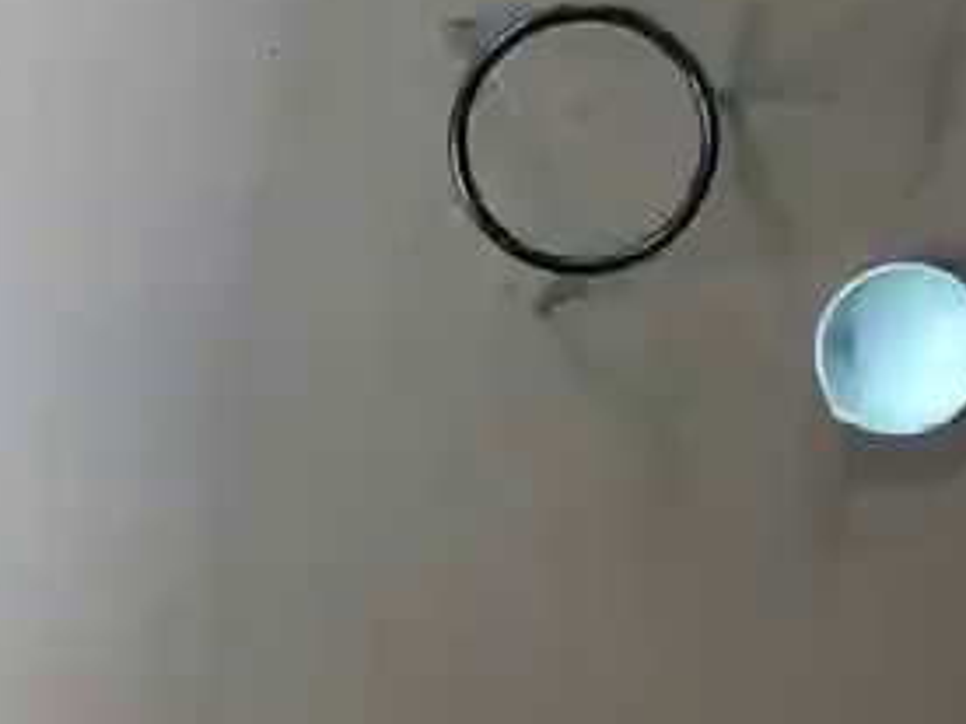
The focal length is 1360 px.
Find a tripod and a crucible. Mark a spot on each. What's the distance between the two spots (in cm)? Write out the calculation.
Tripod: at (586, 145), depth ≈ 53.2 cm
Crucible: at (904, 341), depth ≈ 53.0 cm
Difference in the image plane ≈ 14.7 cm
Depth difference = 53.2 − 53.0 = 0.2 cm
Distance = √(difference in the image plane² + depth difference²) = √(14.7² + 0.2²) = 14.7 cm
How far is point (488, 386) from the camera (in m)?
0.551
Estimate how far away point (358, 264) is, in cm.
54.5
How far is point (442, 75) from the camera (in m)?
0.530
